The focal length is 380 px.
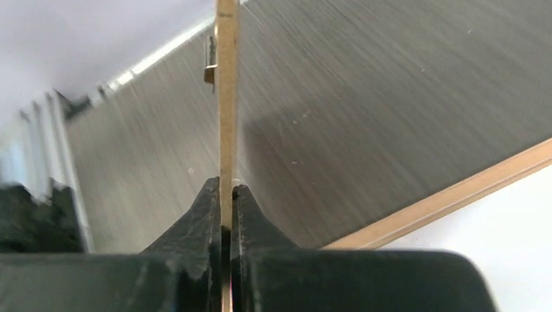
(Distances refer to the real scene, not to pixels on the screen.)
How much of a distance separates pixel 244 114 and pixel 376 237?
0.752ft

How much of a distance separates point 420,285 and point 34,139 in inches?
27.86

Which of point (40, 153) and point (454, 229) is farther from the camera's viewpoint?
point (40, 153)

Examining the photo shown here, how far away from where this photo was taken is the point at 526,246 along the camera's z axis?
1.179 ft

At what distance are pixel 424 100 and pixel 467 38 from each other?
0.316 ft

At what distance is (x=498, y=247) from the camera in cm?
36.5

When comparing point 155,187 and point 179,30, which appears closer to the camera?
point 155,187

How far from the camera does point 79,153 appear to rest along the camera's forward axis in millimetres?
561

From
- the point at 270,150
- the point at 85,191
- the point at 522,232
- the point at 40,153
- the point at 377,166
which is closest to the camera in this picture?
the point at 522,232

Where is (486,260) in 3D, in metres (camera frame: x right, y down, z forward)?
(0.188, 0.094, 0.364)

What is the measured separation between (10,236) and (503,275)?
477mm

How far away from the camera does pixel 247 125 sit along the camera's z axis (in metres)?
0.49

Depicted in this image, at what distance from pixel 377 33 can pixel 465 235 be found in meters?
0.27

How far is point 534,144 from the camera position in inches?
15.54

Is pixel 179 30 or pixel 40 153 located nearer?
pixel 40 153

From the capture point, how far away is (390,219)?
1.276 ft

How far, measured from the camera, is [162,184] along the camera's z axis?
495 mm

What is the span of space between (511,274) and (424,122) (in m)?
0.17

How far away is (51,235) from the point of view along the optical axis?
441 mm

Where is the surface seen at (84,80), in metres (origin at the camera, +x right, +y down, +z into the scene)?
(-0.357, -0.141, 0.663)

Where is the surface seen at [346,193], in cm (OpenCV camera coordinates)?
(7.5, 4.0, 42.4)

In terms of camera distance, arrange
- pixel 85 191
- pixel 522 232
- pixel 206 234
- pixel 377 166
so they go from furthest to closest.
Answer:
pixel 85 191 > pixel 377 166 > pixel 522 232 > pixel 206 234

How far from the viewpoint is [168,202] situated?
0.48m
